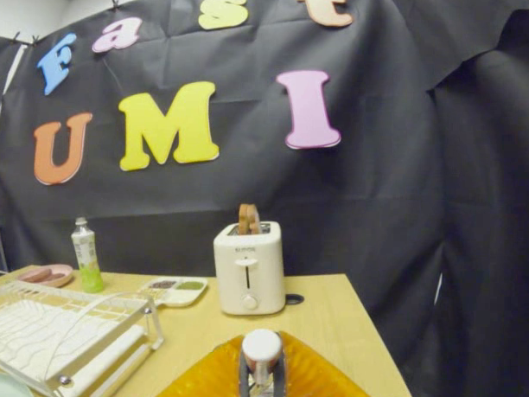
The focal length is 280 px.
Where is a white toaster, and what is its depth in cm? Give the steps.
Location: (245, 253)
Edges: (216, 271), (282, 266)
Size in pixels = √((282 − 216)² + (271 − 266)²) = 66 px
Actual size ≈ 11.1 cm
Depth = focal length × actual size ÷ size in pixels = 280 × 11.1 ÷ 66 = 47.1 cm
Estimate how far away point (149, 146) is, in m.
0.766
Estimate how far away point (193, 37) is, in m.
0.700
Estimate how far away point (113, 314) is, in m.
0.438
